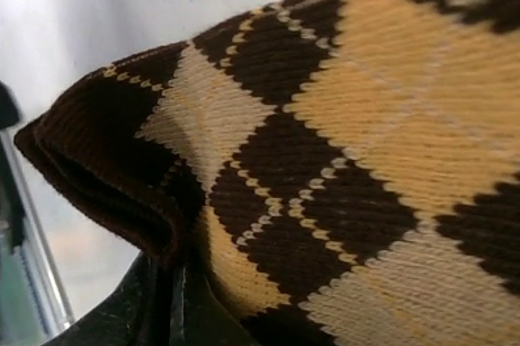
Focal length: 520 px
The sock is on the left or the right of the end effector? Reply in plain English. To center on the sock, the arm must translate right.
